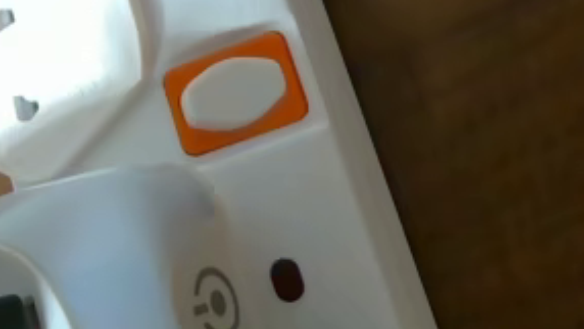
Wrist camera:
What's the range from the camera to the surface at (274, 105)? Don't use digits.

Eleven centimetres.

How far back from the lens is the surface at (260, 217)? Don't use digits.

Ten centimetres.

If I'm looking through this camera, how far away is the surface at (548, 29)? Don't use digits.

Eleven centimetres.

From this vantage point, how far off is the surface at (562, 48)? Don't use digits.

Ten centimetres.

I want to know how far the surface at (258, 180) is from the surface at (548, 29). Don't use digits.

Five centimetres.

Tell me the distance from the camera to the surface at (166, 146). Don't use digits.

Eleven centimetres.

what depth is the surface at (538, 111) at
Don't use digits.

Eleven centimetres.

